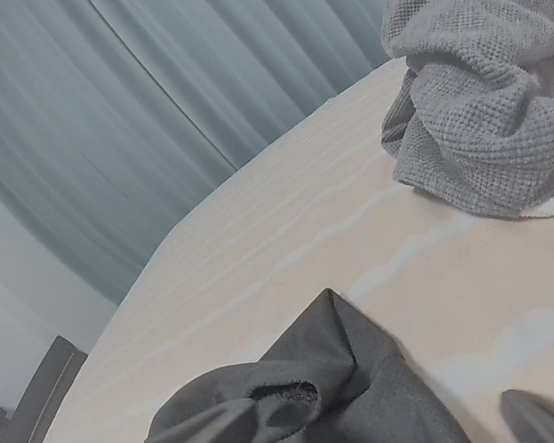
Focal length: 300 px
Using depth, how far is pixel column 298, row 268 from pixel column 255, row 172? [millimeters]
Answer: approx 587 mm
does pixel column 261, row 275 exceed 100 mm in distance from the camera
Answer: yep
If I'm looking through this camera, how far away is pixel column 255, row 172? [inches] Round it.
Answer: 31 in, roughly.
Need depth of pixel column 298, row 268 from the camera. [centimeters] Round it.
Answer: Maybe 23 cm.
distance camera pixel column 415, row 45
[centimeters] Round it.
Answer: Pixel column 415, row 45 sits about 15 cm away.
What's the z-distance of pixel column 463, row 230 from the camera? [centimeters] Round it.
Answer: 13 cm from the camera.
